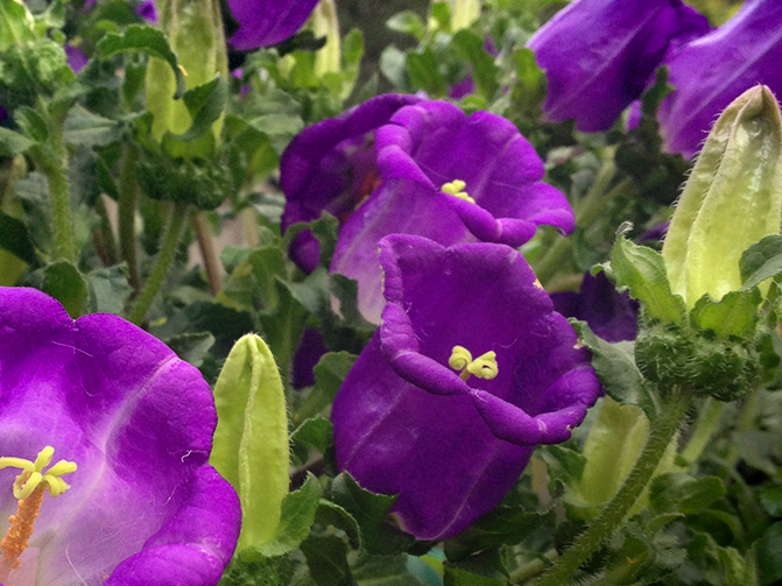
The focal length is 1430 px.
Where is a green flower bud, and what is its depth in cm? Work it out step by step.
Pixel: (728, 198)
Opposite edges: (689, 308), (768, 91)
Span in pixels = √((768 − 689)² + (308 − 91)²) = 231 px
Actual span ≈ 3.1 cm
Depth = focal length × actual span / span in pixels = 1430 × 3.1 / 231 = 19.2 cm
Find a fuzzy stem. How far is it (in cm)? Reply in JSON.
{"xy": [627, 489], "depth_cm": 19.6}
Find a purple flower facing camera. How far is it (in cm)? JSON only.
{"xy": [35, 494], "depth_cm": 18.1}
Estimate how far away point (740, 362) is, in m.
0.18
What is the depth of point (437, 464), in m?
0.20
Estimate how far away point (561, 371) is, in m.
0.20
